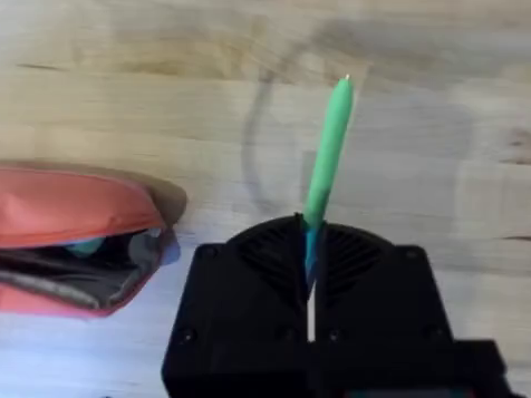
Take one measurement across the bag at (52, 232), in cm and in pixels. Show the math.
Real size: about 10.0 cm
Edges: (47, 313), (56, 172)
Size in pixels = sqrt((56 - 47)^2 + (313 - 172)^2) = 141 px
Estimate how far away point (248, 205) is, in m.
0.327
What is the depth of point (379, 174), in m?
0.317
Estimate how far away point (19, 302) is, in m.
0.267
